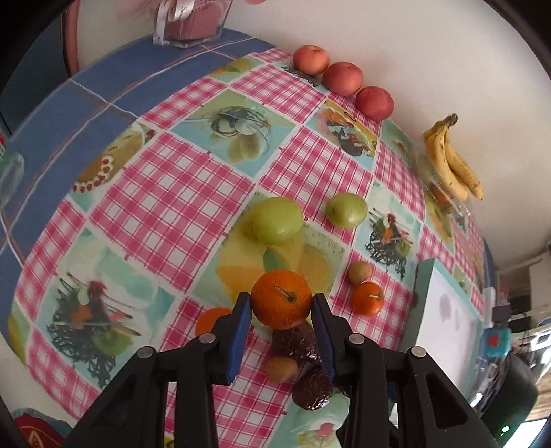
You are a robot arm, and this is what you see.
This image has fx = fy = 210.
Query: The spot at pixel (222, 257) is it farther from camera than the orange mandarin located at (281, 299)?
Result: Yep.
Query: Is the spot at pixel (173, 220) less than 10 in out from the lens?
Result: Yep.
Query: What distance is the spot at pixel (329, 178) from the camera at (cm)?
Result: 24.5
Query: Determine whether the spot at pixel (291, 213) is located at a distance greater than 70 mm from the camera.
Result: Yep.
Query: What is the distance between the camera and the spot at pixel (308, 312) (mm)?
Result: 118
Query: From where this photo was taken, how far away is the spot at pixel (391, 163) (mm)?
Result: 305
